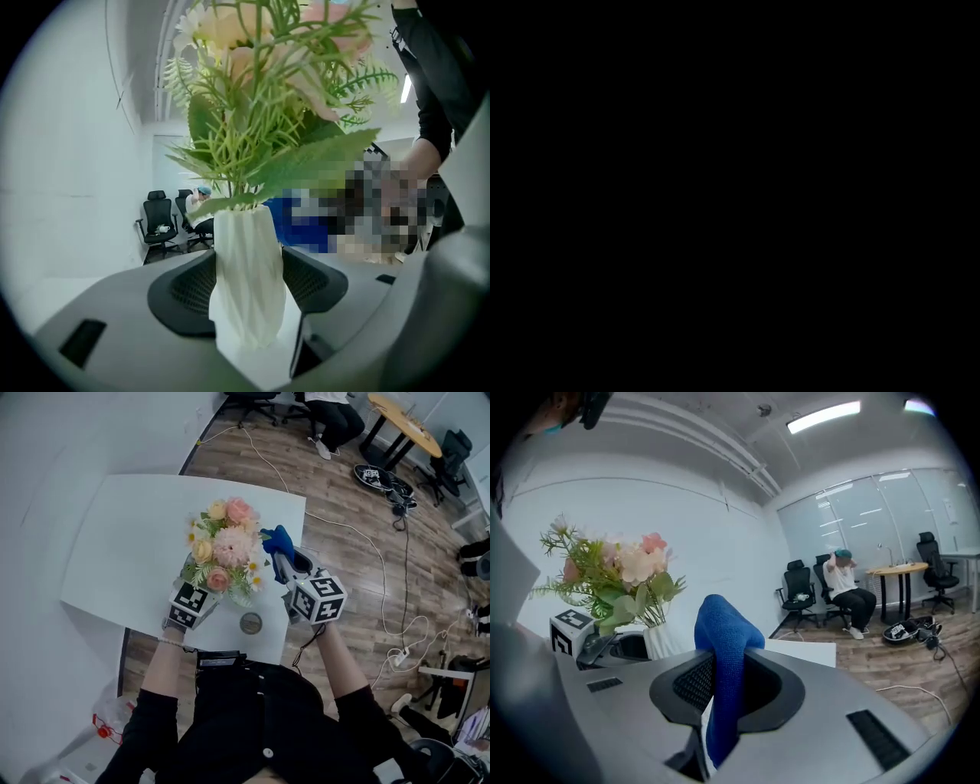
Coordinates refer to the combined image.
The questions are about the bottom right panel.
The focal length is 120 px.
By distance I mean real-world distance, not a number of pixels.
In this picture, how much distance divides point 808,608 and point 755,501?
8.093 feet

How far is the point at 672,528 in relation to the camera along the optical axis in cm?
86.6

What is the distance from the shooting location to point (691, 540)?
98.7 cm

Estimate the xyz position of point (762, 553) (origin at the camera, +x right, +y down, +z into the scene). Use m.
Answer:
(0.476, -0.584, 1.839)

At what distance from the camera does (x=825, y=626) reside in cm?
149.5

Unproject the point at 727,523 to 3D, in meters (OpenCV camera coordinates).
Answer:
(-0.081, -0.840, 1.358)

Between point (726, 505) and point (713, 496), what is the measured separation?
22.4 centimetres

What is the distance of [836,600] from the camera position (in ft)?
4.174

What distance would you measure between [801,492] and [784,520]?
0.698m

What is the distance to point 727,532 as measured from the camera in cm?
133.6

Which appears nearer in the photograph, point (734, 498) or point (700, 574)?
point (700, 574)

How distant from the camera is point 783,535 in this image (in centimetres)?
214.5

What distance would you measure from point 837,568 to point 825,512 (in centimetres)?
119.7

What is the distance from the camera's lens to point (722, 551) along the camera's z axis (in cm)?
123.2

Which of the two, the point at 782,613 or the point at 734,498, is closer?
the point at 734,498

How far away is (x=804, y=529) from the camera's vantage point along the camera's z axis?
1.868 metres

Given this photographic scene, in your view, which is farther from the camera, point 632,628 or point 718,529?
point 718,529

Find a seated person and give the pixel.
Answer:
[846, 587]
